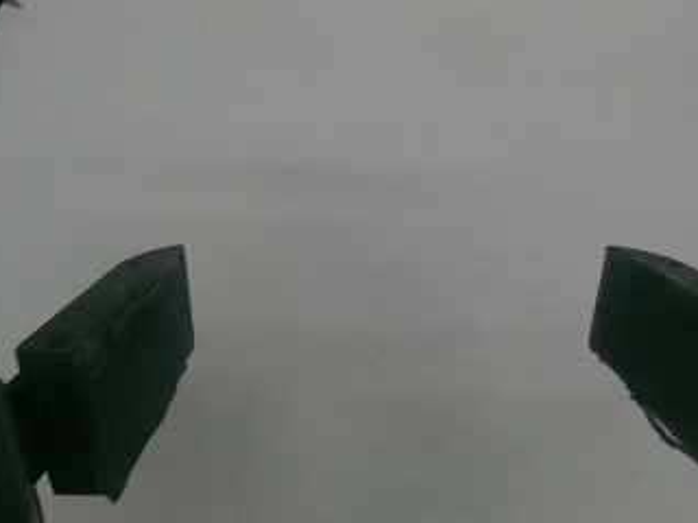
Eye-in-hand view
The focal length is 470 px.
The range from the camera to the point at (367, 40) is 20 centimetres.
From the viewpoint of this photo, the point at (214, 282) is 14 centimetres away.
The actual distance between the point at (18, 175) and the point at (511, 22) is close to 22 centimetres.
Judging by eye, the point at (97, 395) is 6 centimetres from the camera.
